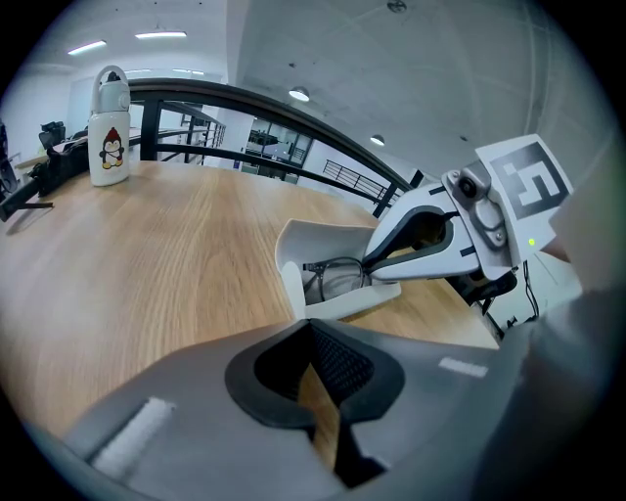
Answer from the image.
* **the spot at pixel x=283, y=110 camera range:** 16.7 in
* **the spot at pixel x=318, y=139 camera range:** 22.3 in
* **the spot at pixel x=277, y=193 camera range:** 13.7 in
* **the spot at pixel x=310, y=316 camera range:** 4.9 in
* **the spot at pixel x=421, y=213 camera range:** 4.8 in
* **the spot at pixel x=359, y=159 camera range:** 27.6 in
